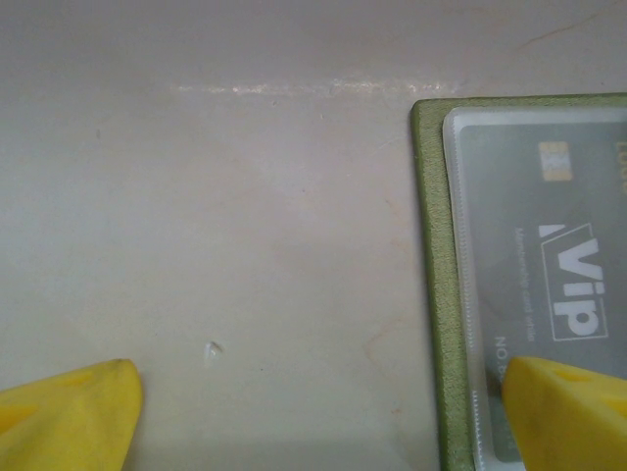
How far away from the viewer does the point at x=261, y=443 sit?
I'd estimate 3.9 in.
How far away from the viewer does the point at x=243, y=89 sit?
I'd estimate 4.3 in.
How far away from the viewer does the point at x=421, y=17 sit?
I'd estimate 4.5 in.
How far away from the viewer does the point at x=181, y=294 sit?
I'd estimate 4.0 in.
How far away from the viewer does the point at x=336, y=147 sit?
I'd estimate 4.3 in.
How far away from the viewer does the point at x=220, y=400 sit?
I'd estimate 3.9 in.
